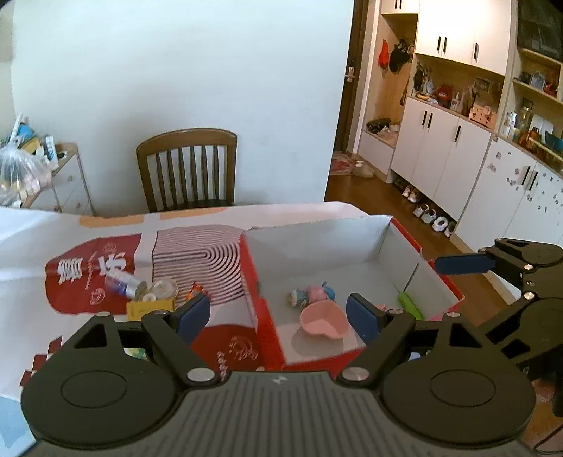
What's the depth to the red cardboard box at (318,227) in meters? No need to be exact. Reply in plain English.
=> Approximately 0.42 m.
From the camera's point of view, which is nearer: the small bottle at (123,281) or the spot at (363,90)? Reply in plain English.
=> The small bottle at (123,281) is closest.
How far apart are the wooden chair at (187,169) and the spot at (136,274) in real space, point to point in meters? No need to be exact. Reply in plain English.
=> Around 0.84 m, point to point.
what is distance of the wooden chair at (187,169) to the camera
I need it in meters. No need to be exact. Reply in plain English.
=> The depth is 1.16 m.
